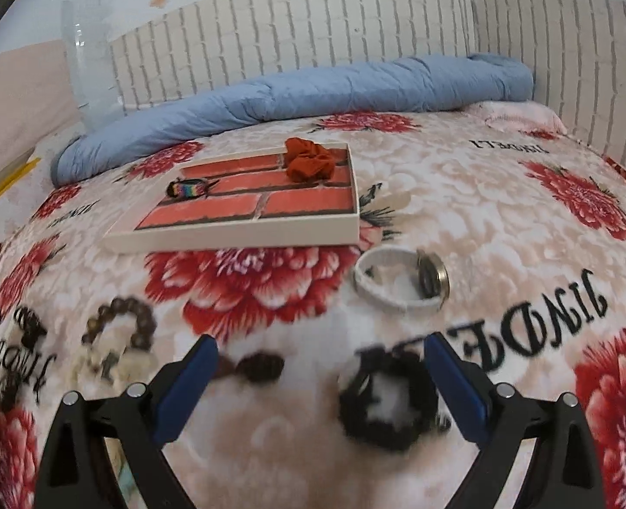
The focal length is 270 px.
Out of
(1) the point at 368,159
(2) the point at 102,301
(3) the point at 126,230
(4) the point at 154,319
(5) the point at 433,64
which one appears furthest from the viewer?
(5) the point at 433,64

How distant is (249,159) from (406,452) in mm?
468

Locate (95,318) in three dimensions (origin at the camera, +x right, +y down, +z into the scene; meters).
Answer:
(-0.225, 0.064, 0.202)

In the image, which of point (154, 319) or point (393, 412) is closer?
point (393, 412)

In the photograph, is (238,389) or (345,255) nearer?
(238,389)

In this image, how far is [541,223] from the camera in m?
0.249

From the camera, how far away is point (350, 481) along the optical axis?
10.5 cm

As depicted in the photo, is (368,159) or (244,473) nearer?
(244,473)

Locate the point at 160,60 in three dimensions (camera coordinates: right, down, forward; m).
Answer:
(-0.719, -0.911, 0.847)

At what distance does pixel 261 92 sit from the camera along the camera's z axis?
0.714 meters

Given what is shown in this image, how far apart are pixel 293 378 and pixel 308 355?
21 mm

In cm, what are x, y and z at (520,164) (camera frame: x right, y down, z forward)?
(41.6, -18.4, 39.4)

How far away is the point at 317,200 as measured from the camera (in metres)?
0.338

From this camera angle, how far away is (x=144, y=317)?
202mm

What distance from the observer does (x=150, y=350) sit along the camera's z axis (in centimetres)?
18.8

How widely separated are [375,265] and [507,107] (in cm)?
85.0

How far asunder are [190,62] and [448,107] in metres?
1.102

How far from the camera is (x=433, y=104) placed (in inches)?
27.95

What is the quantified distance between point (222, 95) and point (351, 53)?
66.1cm

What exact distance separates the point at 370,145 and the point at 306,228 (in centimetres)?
31.4

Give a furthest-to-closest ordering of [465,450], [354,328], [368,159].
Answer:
[368,159] > [354,328] > [465,450]

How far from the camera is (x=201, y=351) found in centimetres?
9.9

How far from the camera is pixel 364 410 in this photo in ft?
0.427
